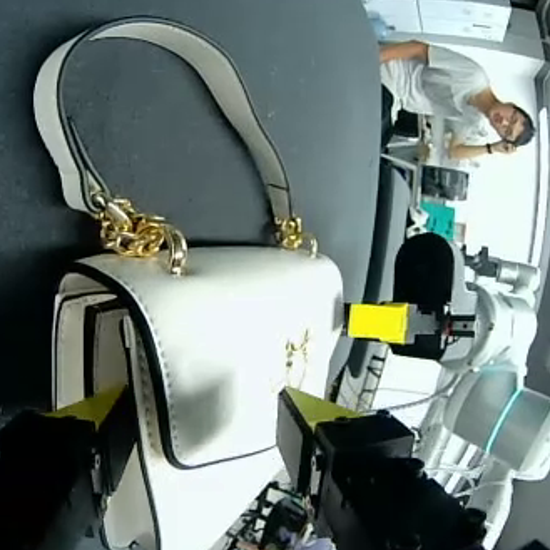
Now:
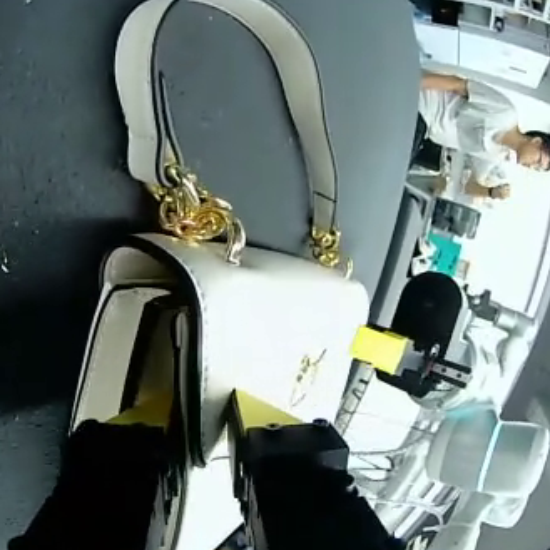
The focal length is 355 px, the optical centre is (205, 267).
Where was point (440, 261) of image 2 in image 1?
[436, 227]
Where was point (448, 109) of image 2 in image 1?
[414, 78]
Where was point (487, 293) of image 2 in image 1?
[484, 249]
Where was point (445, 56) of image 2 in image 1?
[408, 25]
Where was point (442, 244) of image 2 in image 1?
[435, 211]
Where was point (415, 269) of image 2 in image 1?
[408, 237]
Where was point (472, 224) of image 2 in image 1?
[461, 186]
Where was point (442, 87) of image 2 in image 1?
[404, 57]
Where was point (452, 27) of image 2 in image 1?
out of view
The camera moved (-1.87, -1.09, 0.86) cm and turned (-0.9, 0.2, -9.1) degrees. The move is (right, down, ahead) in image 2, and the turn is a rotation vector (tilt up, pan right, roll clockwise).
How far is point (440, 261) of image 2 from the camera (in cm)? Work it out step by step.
In image 1: (436, 227)
Lens distortion: too large to triangulate
Depth by eye ≈ 395.9 cm
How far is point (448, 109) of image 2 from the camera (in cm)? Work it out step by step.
In image 1: (414, 78)
Lens distortion: too large to triangulate
Depth by eye ≈ 121.8 cm
